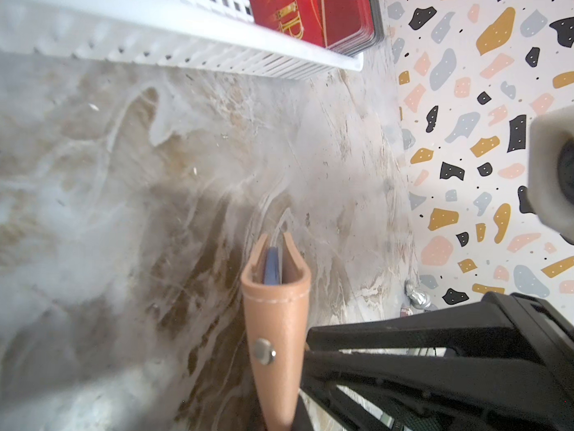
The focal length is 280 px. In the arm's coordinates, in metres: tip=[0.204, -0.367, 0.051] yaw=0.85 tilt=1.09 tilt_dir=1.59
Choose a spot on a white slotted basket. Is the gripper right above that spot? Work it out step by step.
White slotted basket: pixel (172, 31)
Where the gripper would land: (209, 391)
Offset right in the picture ≈ -0.052 m
Offset up in the picture ≈ 0.094 m
Picture right, in the arm's axes = (cos(yaw), sin(yaw)) = (cos(0.85), sin(0.85)) = (0.660, 0.751)
Picture up, in the arm's axes = (-sin(yaw), cos(yaw)) = (-0.751, 0.660)
Move = offset right · picture right + offset up · picture up = -0.052 · (0.660, 0.751) + 0.094 · (-0.751, 0.660) = (-0.105, 0.023) m
Target = tip + move = (0.204, -0.367) + (-0.105, 0.023) = (0.099, -0.344) m
Length of the move = √((-0.105)² + 0.023²) = 0.107 m
Lined up (within 0.02 m)? 0.107 ≥ 0.02, so no
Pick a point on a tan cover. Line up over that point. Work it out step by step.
Tan cover: pixel (276, 305)
Where the gripper would land: (209, 391)
Offset right in the picture ≈ -0.026 m (as if seen from straight overhead; perspective puts the point's pixel right of the landing spot)
Offset up in the picture ≈ 0.033 m
Picture right, in the arm's axes = (cos(yaw), sin(yaw)) = (cos(0.85), sin(0.85)) = (0.660, 0.751)
Picture up, in the arm's axes = (-sin(yaw), cos(yaw)) = (-0.751, 0.660)
Move = offset right · picture right + offset up · picture up = -0.026 · (0.660, 0.751) + 0.033 · (-0.751, 0.660) = (-0.042, 0.002) m
Target = tip + move = (0.204, -0.367) + (-0.042, 0.002) = (0.162, -0.365) m
Length of the move = √((-0.042)² + 0.002²) = 0.042 m
Already lined up (within 0.02 m)? 0.042 ≥ 0.02, so no
